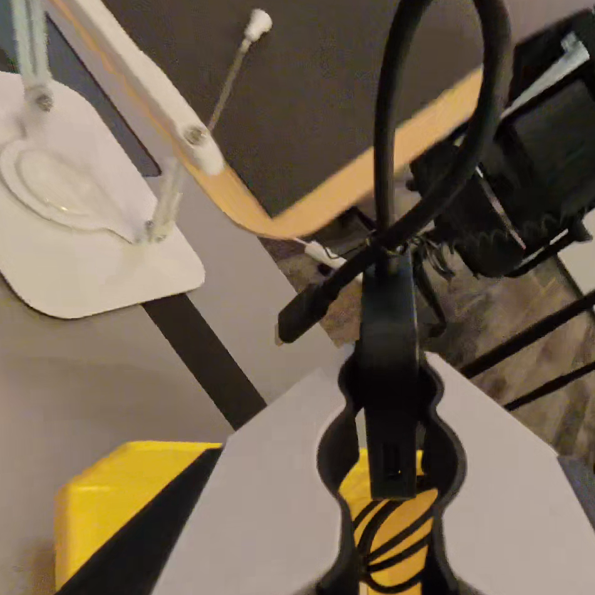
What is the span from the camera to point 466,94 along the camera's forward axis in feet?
1.207

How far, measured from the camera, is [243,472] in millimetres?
88

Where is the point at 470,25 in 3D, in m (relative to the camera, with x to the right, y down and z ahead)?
(0.124, -0.181, 0.377)

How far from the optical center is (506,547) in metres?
0.065

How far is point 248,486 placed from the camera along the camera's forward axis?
0.276 feet

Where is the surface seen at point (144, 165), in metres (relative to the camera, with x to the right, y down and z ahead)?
(-0.140, -0.118, 0.575)

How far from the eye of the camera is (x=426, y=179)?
1.697 m

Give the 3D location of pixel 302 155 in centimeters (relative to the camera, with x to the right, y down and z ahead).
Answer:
(0.9, -8.6, 35.5)

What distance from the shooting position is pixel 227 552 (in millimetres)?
71

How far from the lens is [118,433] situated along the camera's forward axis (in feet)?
1.264

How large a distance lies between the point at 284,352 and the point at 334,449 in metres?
0.438

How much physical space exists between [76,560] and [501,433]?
0.875 feet

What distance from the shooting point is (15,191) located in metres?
0.456

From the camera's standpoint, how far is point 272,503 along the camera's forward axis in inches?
3.13
